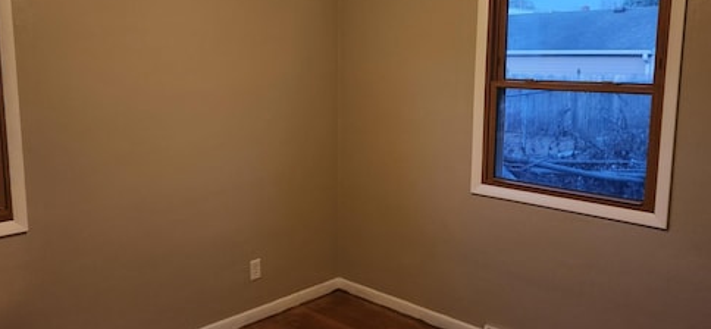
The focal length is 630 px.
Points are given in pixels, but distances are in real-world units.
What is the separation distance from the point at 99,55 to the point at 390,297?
2162 millimetres

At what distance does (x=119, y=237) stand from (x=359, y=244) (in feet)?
5.07

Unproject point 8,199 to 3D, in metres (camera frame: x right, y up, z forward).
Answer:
(-1.44, -0.14, 2.55)

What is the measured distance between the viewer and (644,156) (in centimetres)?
280

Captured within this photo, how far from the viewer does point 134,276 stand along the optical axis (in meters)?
3.01

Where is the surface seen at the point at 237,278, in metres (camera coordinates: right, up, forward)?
(-0.65, -0.63, 3.48)

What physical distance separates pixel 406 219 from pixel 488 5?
4.21ft

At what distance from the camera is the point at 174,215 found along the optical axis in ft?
10.3

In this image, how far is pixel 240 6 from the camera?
3254mm

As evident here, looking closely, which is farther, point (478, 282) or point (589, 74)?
point (478, 282)

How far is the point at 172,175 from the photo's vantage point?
122 inches

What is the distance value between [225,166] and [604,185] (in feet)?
6.08

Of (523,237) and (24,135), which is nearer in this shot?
(24,135)

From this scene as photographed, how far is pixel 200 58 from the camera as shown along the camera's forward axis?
3.11 meters

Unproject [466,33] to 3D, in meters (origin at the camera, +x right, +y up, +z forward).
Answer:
(0.56, 0.67, 3.23)

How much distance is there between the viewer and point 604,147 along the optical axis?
293cm

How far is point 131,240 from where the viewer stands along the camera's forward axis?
9.76 feet

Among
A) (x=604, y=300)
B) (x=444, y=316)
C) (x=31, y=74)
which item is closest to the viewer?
(x=31, y=74)

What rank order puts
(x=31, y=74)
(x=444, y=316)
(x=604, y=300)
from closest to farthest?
(x=31, y=74), (x=604, y=300), (x=444, y=316)

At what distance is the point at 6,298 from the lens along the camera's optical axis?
8.48ft

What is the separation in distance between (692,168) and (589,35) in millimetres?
704

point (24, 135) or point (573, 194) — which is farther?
point (573, 194)

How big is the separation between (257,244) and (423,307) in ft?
3.33
